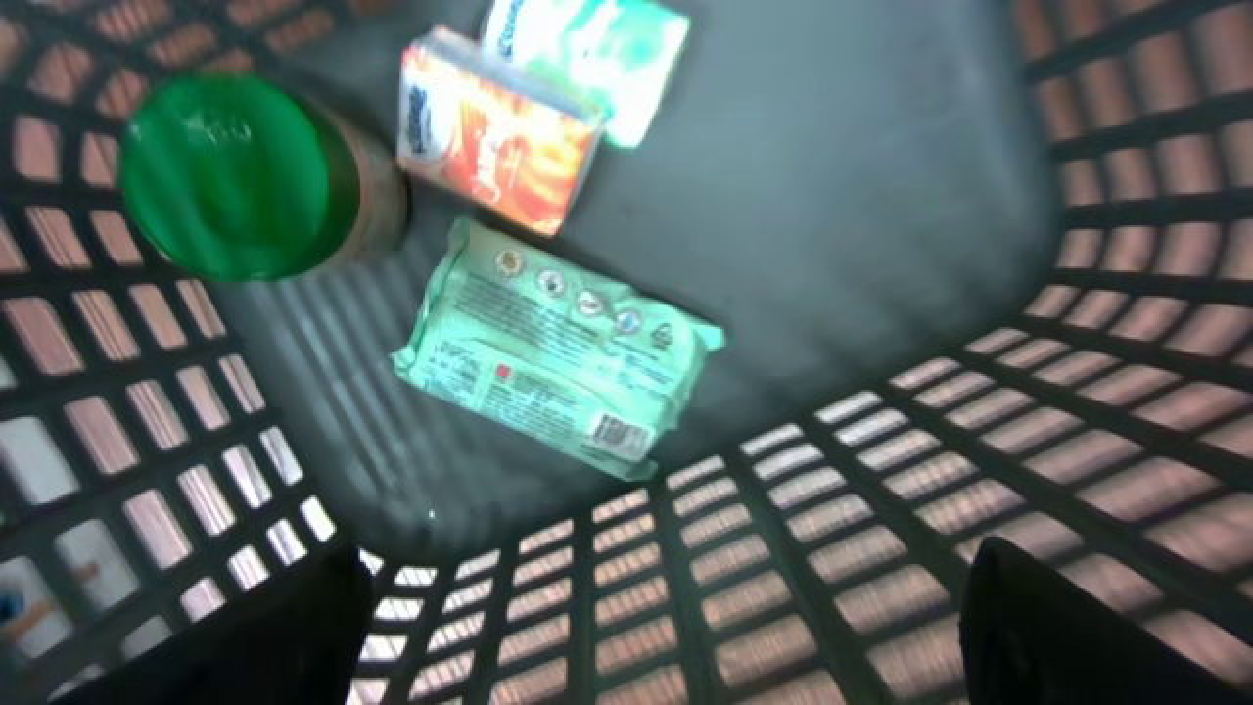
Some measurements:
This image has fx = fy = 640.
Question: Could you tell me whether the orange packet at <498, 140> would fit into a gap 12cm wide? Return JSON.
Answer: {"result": true}

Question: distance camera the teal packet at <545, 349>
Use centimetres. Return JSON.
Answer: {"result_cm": 27.2}

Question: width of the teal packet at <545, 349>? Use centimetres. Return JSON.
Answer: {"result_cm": 7.6}

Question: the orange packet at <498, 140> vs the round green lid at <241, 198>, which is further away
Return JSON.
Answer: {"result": "orange packet"}

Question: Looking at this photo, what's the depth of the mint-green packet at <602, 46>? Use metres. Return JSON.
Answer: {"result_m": 0.254}

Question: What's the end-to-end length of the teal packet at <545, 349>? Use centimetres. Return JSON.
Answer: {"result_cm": 12.2}

